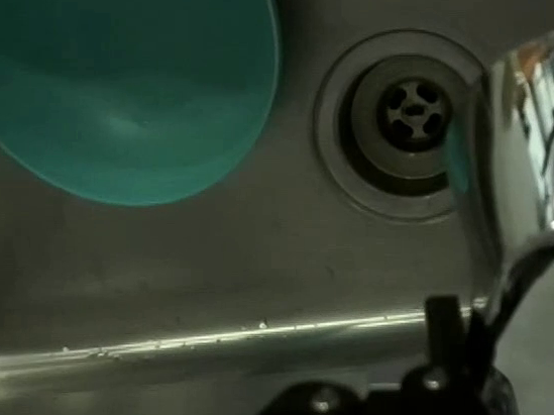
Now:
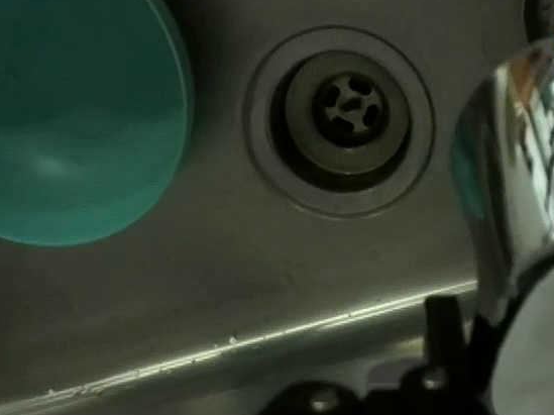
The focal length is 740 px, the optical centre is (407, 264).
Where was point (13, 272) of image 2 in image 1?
[49, 223]
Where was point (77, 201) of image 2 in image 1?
[139, 163]
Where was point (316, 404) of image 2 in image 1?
on the gripper
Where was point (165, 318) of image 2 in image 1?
[196, 293]
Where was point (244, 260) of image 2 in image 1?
[287, 247]
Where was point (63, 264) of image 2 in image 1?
[102, 223]
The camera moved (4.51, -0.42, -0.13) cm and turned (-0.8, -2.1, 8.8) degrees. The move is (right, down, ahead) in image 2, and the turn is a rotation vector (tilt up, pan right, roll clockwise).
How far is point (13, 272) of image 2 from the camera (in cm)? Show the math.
Same point in image 1: (49, 223)
Lens distortion: small
Without the rotation = (49, 223) rotated by (0.8, 2.1, -8.8) degrees = (79, 266)
Parallax in x = 79 − 13 = 66 px
Pixels from centre = 79 − 407 = -328 px
Depth = (focal length × move right − pixels from centre × move ahead) ÷ parallax = (740 × 4.51 − (-328) × (-0.13)) ÷ 66 = (3337.4 − 42.64) ÷ 66 = 3294.76 ÷ 66 = 49.9 cm
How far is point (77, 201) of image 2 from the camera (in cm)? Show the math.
Same point in image 1: (139, 163)
Lens distortion: small
Without the rotation = (139, 163) rotated by (0.8, 2.1, -8.8) degrees = (156, 194)
Parallax in x = 156 − 77 = 79 px
Pixels from centre = 156 − 407 = -251 px
Depth = (focal length × move right − pixels from centre × move ahead) ÷ parallax = (740 × 4.51 − (-251) × (-0.13)) ÷ 79 = (3337.4 − 32.63) ÷ 79 = 3304.77 ÷ 79 = 41.8 cm
